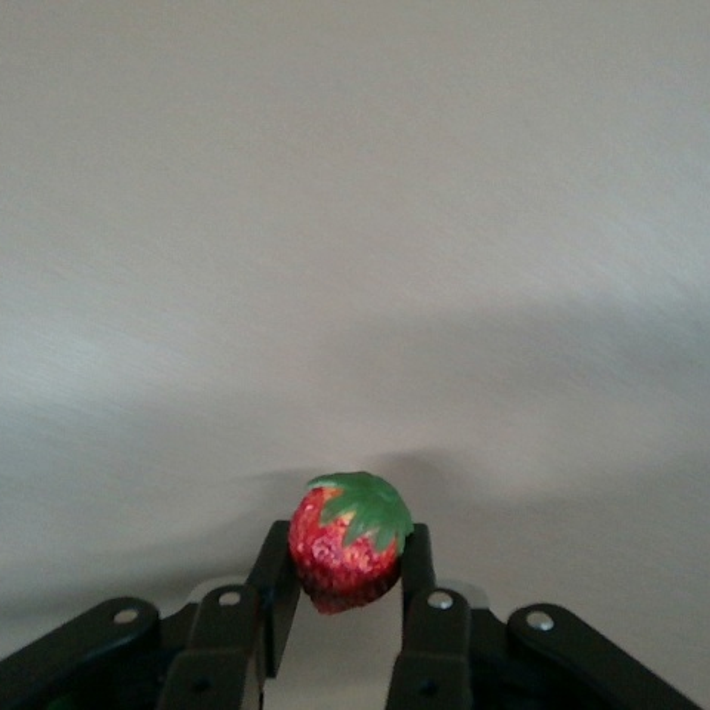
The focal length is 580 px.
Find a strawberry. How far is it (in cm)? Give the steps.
Location: (352, 524)
Edge pixels: (334, 474), (368, 603)
Apparent size = sqrt((368 - 334)**2 + (603 - 474)**2) = 133 px
True size ~ 3.1 cm
Distance = focal length * true size / apparent size = 580 * 3.1 / 133 = 13.5 cm
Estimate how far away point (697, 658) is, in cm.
18.3
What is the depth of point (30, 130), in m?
0.175
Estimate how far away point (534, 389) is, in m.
0.180
